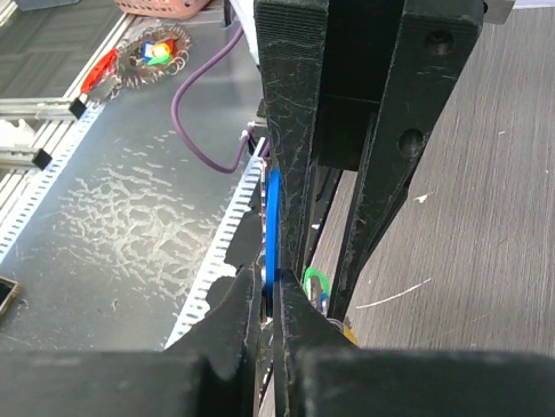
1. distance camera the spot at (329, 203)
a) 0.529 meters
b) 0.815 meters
a)
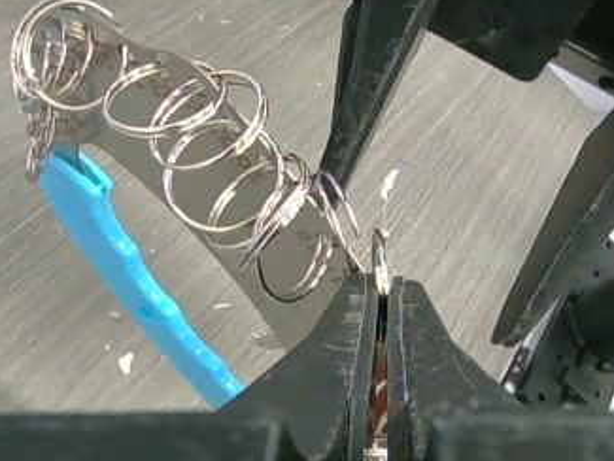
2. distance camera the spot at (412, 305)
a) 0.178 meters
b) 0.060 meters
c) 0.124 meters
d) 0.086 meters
c)
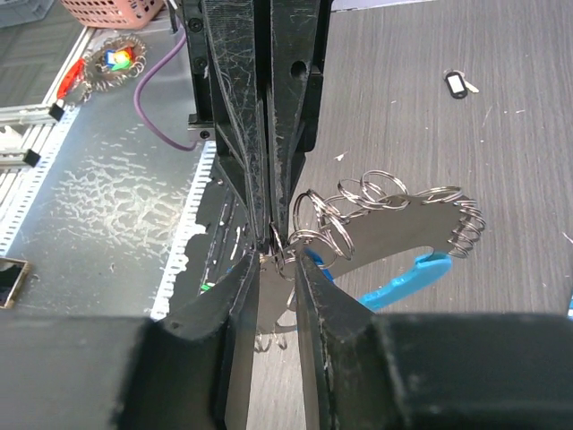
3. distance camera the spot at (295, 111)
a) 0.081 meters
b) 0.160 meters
b)
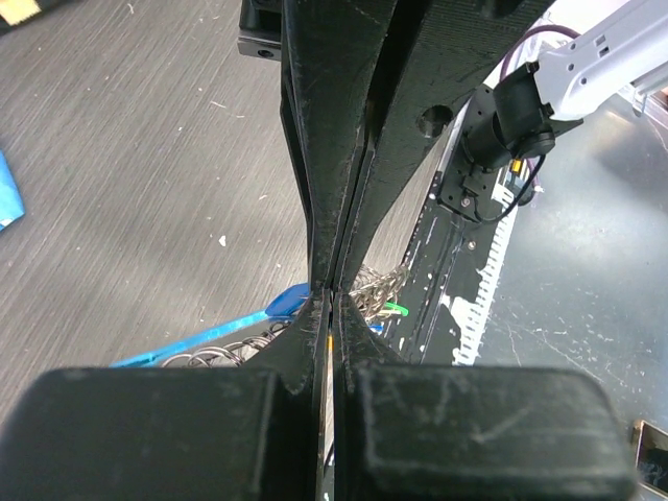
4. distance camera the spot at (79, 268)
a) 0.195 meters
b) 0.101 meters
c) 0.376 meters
c)
